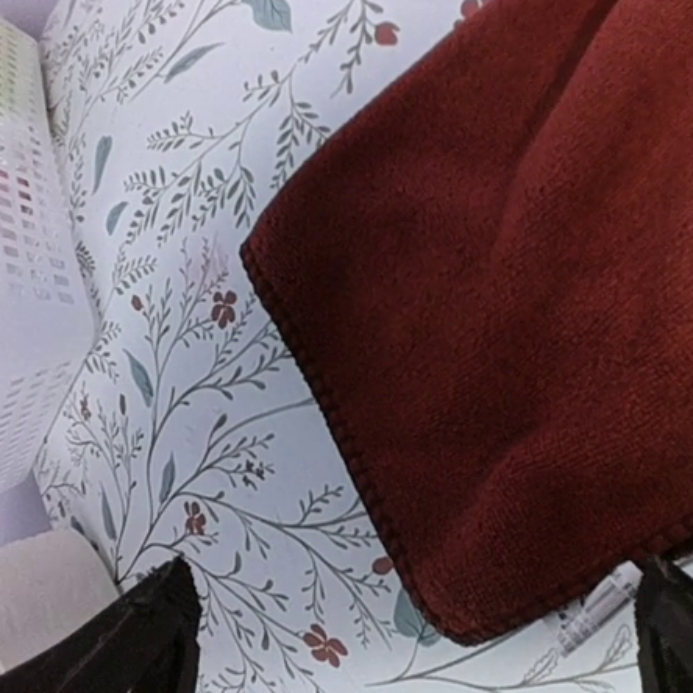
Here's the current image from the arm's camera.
1. If this photo were cropped to just its left half, would most of the white basket at pixel (5, 311) survive the crop?
yes
2. In the picture, is moving to the towel at pixel (587, 287) from the centre a move away from or towards the left edge?
away from
